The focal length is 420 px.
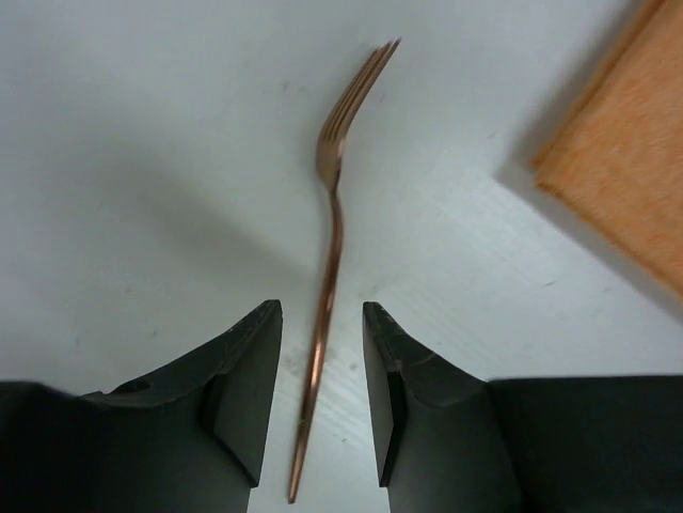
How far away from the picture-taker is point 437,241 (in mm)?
190

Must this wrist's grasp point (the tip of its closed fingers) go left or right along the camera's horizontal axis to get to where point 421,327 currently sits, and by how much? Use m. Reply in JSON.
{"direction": "right", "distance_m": 0.042}

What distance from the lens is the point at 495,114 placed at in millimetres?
180

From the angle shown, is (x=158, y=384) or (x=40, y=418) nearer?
(x=40, y=418)

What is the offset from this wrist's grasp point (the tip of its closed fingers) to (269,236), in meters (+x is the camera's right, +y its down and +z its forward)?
(-0.028, -0.028, 0.037)

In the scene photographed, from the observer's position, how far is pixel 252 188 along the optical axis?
0.597 ft

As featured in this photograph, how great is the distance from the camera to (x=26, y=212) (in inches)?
7.06

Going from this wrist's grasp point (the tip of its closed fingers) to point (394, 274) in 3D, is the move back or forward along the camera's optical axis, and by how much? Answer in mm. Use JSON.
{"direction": "forward", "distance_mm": 42}

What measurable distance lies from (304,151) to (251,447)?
0.123 m

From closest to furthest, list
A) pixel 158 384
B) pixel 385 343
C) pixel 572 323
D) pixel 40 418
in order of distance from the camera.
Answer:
1. pixel 40 418
2. pixel 158 384
3. pixel 385 343
4. pixel 572 323

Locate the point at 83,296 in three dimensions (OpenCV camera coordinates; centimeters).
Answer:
(-11.8, 1.5, 18.7)

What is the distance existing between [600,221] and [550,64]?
0.070 m

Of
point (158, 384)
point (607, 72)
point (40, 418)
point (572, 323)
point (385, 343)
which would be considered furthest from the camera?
point (572, 323)

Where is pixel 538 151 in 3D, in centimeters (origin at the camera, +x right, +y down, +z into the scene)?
(8.2, -4.7, 17.5)

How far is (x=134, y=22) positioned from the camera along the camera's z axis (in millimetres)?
168

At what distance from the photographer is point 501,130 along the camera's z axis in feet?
0.596

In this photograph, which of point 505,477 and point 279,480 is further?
point 279,480

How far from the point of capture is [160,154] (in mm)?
178

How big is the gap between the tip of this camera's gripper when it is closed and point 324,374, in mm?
62

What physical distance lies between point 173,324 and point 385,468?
0.133m

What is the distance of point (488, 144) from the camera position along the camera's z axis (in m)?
0.183

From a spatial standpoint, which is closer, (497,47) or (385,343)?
(385,343)

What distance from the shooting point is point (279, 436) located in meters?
0.204

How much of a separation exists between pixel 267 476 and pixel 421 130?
181 millimetres

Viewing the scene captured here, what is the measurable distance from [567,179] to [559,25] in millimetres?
68

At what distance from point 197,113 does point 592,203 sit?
169 millimetres

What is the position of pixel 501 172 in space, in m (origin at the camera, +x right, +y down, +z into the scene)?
(0.070, -0.040, 0.185)
